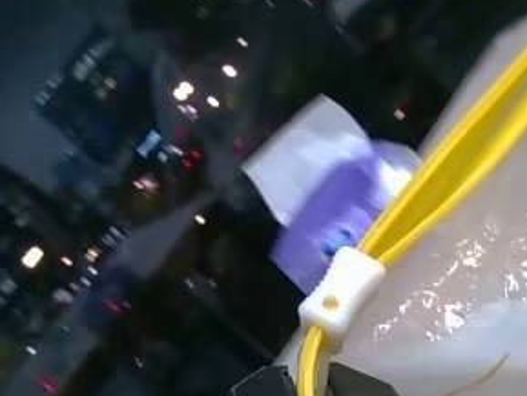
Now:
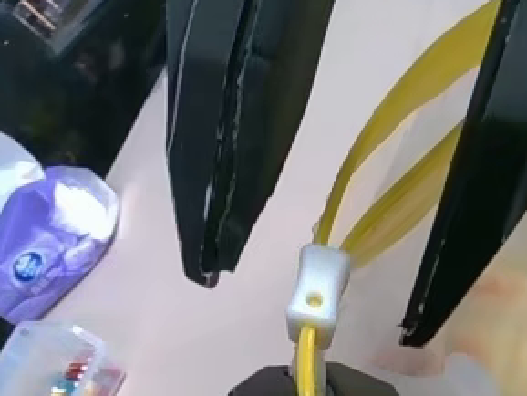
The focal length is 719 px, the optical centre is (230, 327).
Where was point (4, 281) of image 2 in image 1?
[310, 253]
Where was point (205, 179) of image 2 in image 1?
moved
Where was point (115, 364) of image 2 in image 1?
hidden
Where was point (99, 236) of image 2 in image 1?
hidden
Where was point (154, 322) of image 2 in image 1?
hidden
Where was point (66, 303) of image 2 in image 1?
hidden
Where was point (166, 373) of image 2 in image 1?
hidden
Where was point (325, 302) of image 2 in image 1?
moved
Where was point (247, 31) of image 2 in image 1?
moved
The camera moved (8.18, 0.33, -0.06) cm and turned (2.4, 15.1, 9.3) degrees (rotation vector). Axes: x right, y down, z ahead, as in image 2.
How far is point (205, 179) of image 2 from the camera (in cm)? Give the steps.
In image 1: it moved, so can't triangulate
Depth ≈ 9.5 cm
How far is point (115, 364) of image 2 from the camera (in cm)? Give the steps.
In image 1: hidden, so can't triangulate
Depth ≈ 44.1 cm
